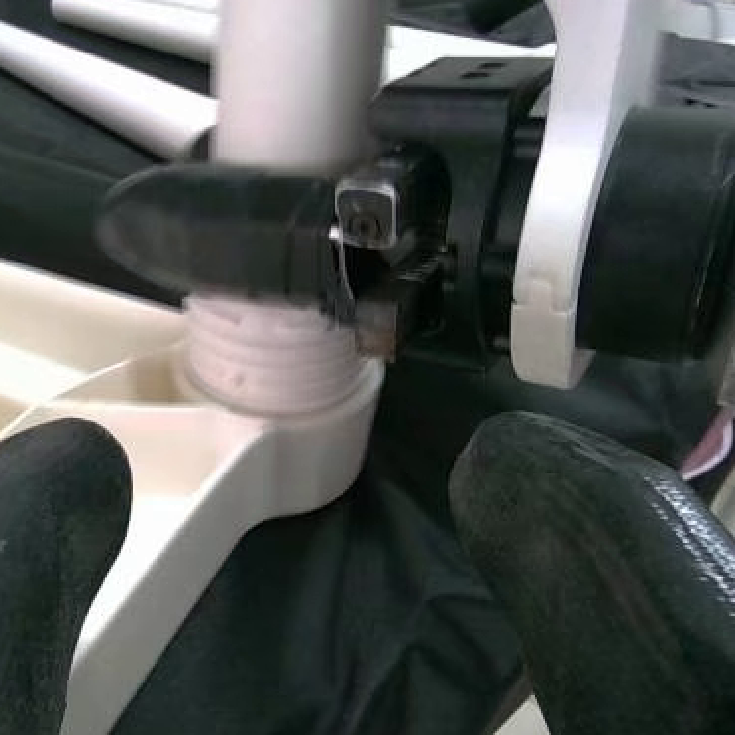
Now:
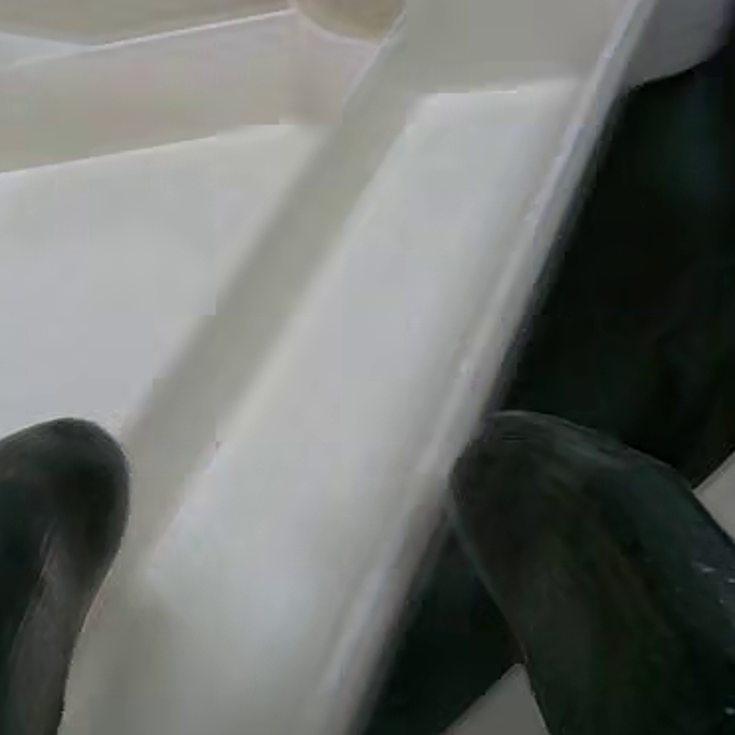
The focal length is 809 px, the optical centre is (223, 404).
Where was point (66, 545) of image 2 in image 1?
on the gripper
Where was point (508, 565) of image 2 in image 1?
on the gripper
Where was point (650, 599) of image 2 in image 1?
on the gripper
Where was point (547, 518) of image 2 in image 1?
on the gripper
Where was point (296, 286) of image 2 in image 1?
out of view
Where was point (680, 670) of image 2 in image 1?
on the gripper
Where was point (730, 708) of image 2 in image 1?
on the gripper
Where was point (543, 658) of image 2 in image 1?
on the gripper
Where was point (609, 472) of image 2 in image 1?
on the gripper
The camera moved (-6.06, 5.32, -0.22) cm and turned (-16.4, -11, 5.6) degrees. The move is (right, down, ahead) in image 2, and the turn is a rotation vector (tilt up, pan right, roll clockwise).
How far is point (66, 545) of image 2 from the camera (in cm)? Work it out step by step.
Match in image 1: it moves with the camera, so can't triangulate
Estimated depth ≈ 8.0 cm
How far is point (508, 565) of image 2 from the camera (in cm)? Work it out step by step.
Match in image 1: it moves with the camera, so can't triangulate
Estimated depth ≈ 9.1 cm
